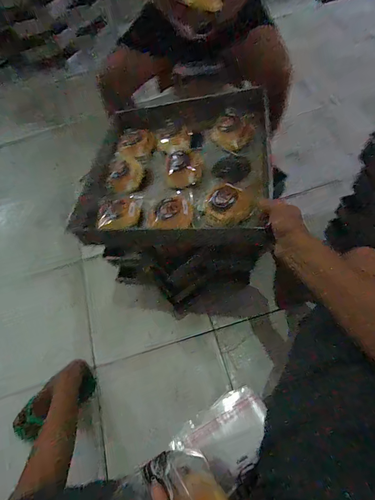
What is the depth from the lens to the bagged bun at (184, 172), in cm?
67.0
